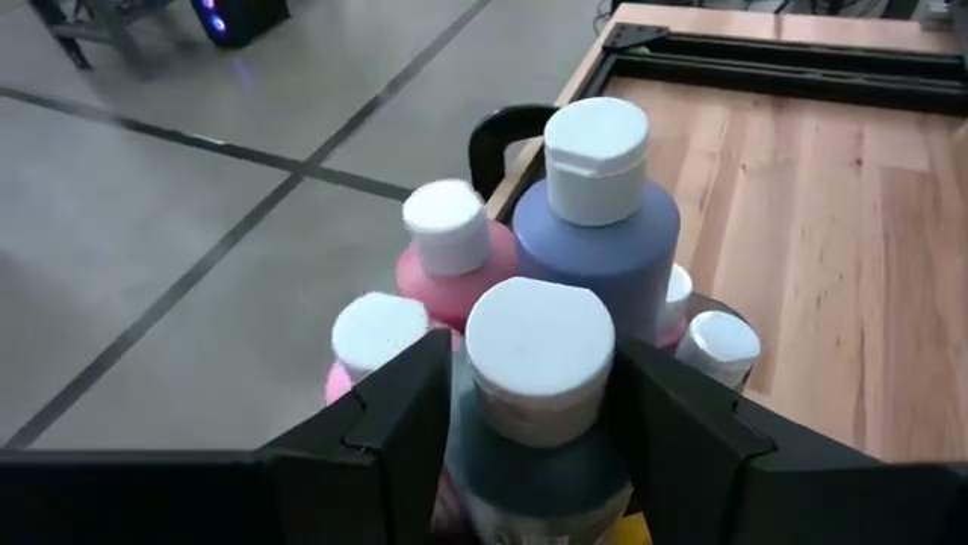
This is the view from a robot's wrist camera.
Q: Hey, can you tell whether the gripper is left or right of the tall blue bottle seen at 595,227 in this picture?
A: left
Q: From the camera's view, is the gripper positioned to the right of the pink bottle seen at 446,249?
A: yes
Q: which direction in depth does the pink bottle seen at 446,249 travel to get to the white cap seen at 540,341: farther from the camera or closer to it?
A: closer
